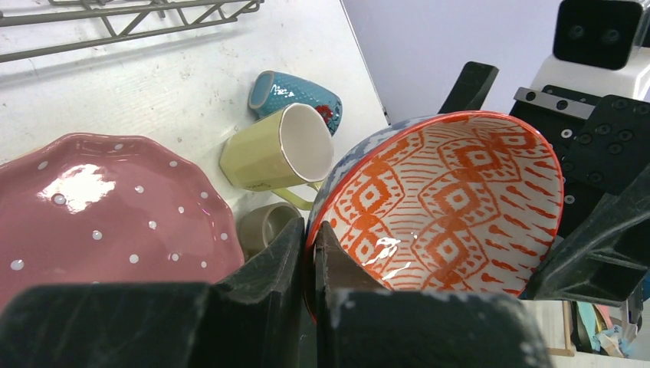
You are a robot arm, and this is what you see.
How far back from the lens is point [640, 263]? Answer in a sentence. I'd estimate 164 mm.
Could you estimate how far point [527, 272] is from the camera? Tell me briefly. Approximately 157 mm.
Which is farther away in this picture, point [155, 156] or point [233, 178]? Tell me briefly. Probably point [233, 178].
